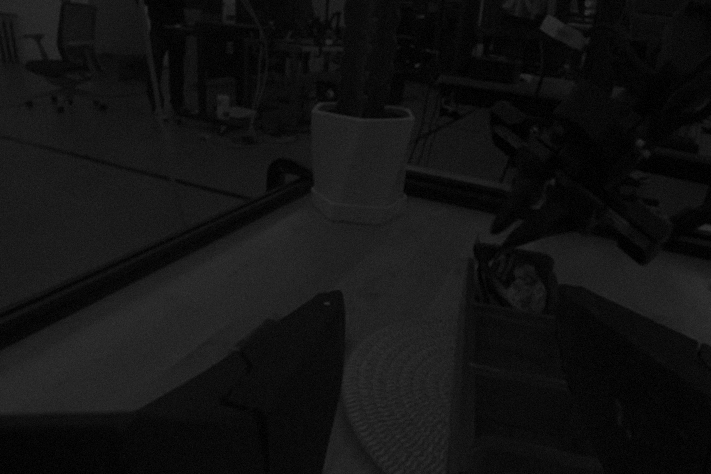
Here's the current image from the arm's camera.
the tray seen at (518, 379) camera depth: 28.7 cm
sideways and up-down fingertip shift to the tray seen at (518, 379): right by 5.8 cm; down by 13.3 cm
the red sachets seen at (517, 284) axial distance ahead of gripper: 25.1 cm
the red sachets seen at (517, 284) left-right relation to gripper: right
